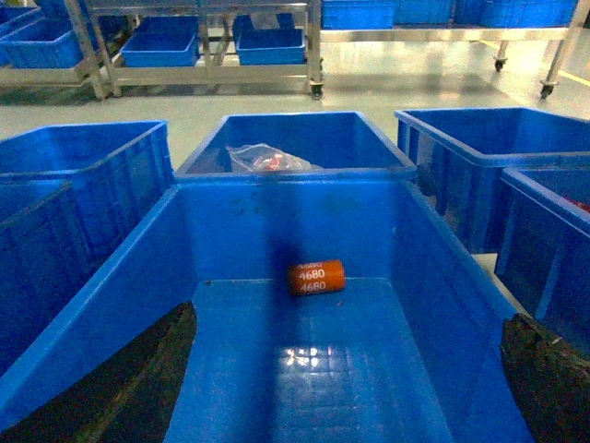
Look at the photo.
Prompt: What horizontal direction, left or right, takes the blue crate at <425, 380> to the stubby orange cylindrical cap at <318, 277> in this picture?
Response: left

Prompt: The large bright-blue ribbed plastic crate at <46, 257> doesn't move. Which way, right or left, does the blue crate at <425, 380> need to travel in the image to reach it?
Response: left

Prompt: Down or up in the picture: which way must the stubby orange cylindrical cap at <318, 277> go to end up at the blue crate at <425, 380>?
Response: down

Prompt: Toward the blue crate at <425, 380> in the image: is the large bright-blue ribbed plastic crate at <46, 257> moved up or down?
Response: down

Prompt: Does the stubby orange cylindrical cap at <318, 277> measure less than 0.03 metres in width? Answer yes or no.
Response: No

